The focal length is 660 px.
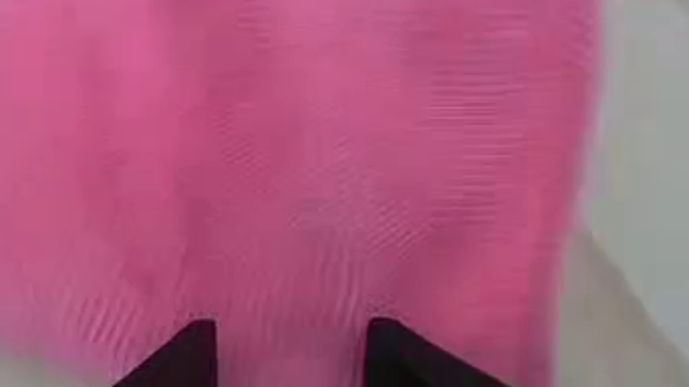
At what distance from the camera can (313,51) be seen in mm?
135

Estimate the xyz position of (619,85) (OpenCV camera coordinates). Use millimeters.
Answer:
(55, -22, 146)

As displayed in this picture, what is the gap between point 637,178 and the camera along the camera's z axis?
0.455 feet

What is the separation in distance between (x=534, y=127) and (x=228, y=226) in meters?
0.06

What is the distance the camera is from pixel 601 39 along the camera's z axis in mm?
147

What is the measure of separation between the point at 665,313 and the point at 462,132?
50 millimetres

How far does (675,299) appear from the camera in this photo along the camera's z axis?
13.1cm

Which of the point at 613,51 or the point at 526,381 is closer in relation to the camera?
the point at 526,381

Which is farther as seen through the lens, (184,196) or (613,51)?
(613,51)

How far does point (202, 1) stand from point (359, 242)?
61 mm

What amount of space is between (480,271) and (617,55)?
57 mm

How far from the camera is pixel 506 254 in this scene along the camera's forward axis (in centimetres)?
12.7

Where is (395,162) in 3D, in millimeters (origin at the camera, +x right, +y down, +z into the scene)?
(9, -6, 130)

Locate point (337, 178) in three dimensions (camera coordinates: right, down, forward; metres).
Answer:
(-0.002, -0.003, 0.129)

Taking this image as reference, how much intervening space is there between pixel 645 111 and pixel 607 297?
0.129 feet

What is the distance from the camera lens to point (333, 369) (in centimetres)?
12.2

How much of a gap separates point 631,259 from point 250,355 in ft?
0.24

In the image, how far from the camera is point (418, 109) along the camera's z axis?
5.26 inches

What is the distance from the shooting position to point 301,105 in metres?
0.13

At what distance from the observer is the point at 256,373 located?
121 mm
